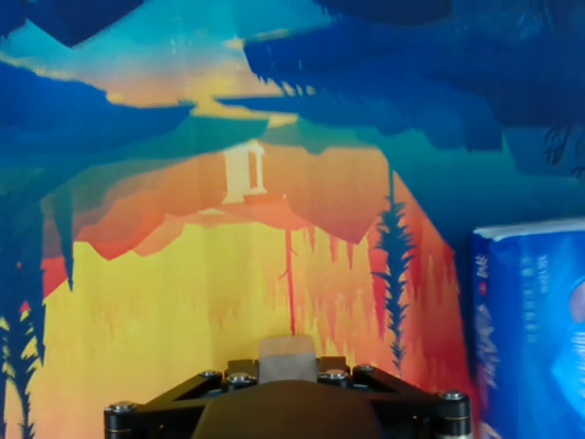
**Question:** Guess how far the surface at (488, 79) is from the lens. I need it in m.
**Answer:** approx. 0.296 meters

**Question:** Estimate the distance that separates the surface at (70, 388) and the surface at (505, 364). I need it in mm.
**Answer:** approx. 229 millimeters

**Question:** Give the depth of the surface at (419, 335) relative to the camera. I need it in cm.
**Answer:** approx. 30.9 centimeters

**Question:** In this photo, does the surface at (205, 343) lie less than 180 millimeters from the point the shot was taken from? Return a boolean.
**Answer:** false

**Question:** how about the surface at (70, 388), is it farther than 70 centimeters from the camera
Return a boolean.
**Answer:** false

